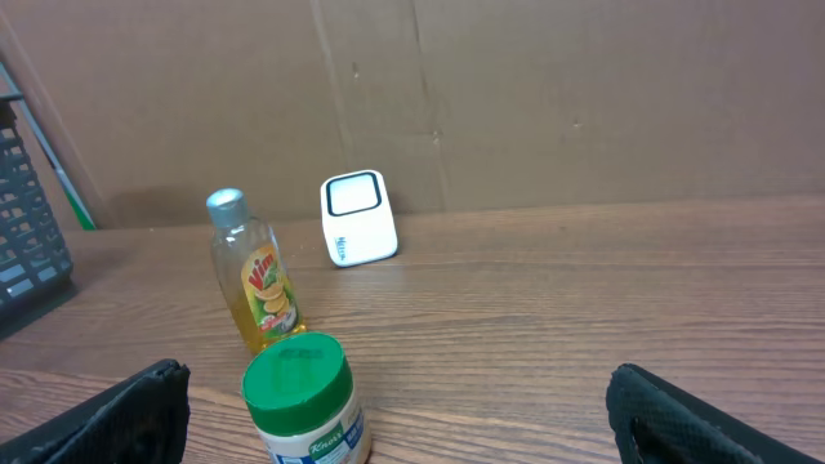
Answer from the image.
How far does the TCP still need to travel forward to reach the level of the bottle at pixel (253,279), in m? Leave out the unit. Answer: 0.245
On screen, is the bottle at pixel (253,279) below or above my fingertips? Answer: above
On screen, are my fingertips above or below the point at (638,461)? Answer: above
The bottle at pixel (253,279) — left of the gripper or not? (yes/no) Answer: yes
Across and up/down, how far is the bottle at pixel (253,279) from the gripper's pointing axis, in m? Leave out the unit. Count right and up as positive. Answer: -0.139, -0.122
